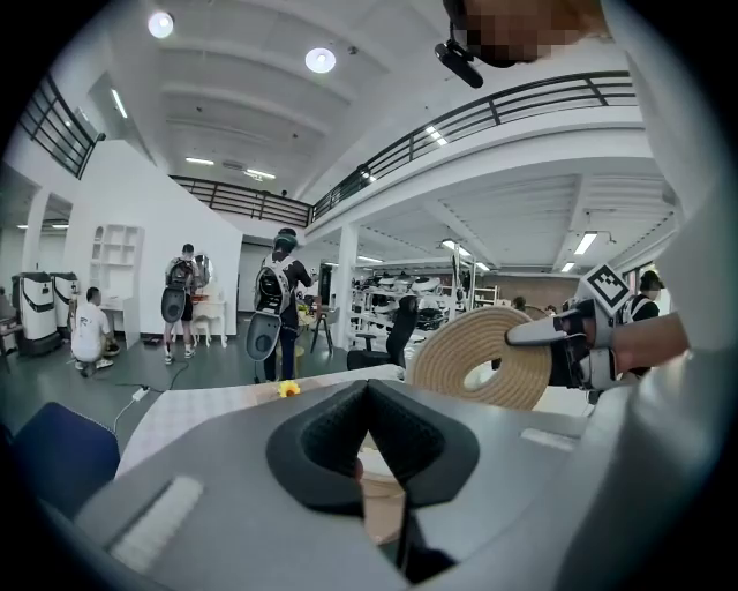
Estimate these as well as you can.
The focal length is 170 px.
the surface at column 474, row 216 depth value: 2.70m
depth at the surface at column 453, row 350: 0.23m
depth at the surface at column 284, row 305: 1.48m
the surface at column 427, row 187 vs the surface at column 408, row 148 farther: the surface at column 408, row 148
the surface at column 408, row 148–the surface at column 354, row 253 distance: 2.09m
